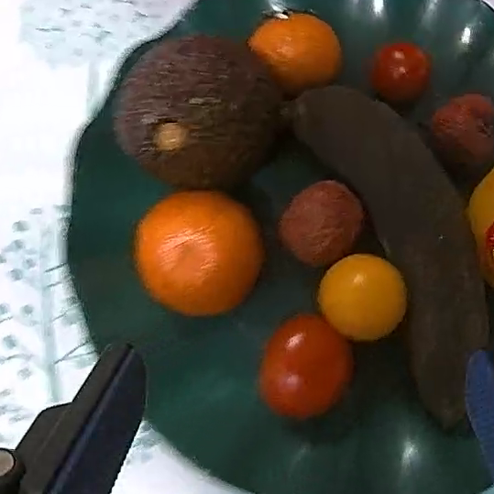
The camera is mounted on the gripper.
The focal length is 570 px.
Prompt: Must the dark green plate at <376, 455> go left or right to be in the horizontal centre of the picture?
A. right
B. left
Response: B

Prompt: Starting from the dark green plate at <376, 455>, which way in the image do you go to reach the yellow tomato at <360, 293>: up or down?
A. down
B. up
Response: B

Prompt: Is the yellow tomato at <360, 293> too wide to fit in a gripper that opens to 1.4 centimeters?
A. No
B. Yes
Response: B

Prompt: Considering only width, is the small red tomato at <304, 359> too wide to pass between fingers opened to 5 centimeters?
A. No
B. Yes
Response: A

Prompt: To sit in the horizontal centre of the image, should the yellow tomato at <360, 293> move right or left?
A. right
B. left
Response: B

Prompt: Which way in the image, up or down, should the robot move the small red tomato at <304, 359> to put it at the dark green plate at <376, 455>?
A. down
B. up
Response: A

